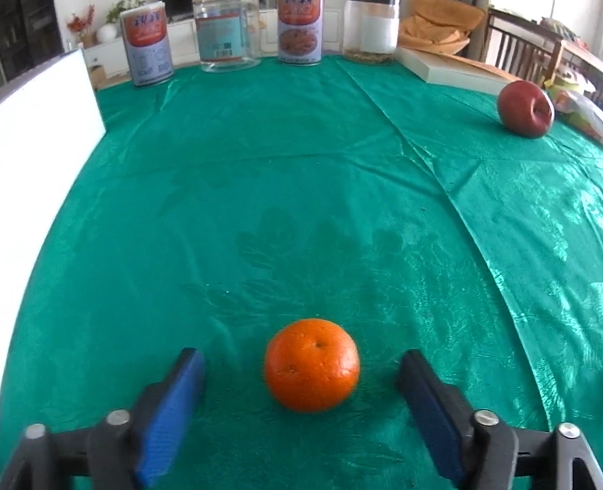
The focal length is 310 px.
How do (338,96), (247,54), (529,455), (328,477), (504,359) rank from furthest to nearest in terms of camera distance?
(247,54) → (338,96) → (504,359) → (328,477) → (529,455)

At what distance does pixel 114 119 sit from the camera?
0.292 meters

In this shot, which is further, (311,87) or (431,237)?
(311,87)

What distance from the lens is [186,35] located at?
2039 millimetres

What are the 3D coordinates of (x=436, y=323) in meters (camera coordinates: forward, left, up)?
(0.131, -0.061, -0.035)

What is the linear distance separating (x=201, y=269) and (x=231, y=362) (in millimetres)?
53

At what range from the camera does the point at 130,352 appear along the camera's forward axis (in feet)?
0.392

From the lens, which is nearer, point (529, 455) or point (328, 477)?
point (529, 455)

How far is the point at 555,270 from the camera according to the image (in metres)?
0.152

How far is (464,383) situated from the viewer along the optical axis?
111 millimetres

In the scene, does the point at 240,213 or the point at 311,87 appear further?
the point at 311,87

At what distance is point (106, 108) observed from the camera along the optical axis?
0.323 meters

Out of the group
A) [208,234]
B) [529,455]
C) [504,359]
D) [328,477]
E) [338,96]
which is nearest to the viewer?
[529,455]

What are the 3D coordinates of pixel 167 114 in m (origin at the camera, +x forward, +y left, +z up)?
(0.283, 0.135, 0.136)

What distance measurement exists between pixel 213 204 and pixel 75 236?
98 mm

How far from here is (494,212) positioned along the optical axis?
18.5 centimetres

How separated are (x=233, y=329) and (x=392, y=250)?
0.089 m

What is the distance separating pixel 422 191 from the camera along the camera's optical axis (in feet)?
0.642

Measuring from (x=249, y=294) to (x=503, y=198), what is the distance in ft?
0.626

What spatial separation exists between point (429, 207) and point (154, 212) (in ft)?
0.561

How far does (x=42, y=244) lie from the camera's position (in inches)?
6.40

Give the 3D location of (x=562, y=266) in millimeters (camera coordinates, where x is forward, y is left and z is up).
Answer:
(154, -172, -9)

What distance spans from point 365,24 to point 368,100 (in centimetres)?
18.5
